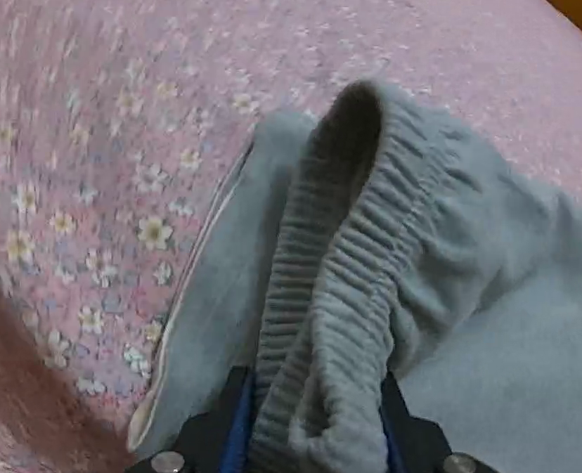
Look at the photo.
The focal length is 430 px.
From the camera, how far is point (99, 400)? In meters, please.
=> 0.099 meters
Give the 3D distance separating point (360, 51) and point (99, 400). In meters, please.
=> 0.210 meters
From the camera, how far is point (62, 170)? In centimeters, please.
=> 12.2 centimeters
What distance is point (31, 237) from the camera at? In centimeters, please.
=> 11.0 centimeters
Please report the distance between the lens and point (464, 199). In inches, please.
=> 4.9 inches
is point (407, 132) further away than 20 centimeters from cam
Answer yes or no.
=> no
